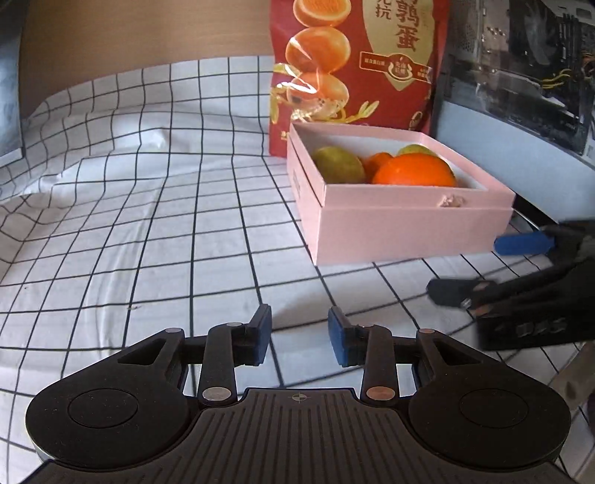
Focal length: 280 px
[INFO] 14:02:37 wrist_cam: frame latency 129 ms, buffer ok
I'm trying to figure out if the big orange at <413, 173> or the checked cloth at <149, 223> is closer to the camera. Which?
the big orange

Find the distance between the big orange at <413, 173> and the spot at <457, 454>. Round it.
roughly 8 inches

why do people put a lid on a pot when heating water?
A lid traps heat and steam, so the water boils faster and uses less energy.

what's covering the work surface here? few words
white cloth with a dark grid pattern

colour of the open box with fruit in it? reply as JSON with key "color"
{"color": "pink"}

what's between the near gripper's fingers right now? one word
Nothing

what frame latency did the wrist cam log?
The wrist cam logged a frame latency of 129 ms.

